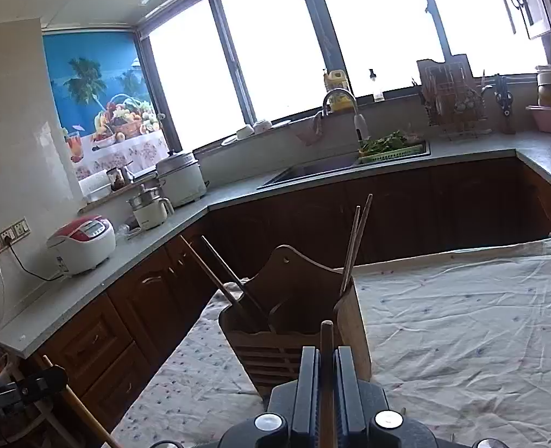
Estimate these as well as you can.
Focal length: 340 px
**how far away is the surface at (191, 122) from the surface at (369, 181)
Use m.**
1.633 m

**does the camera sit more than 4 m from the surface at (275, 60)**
No

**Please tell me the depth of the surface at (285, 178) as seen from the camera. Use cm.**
179.4 cm

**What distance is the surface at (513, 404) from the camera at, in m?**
0.247 m

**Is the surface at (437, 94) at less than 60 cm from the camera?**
No

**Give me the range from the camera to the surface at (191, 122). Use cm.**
243.0 cm

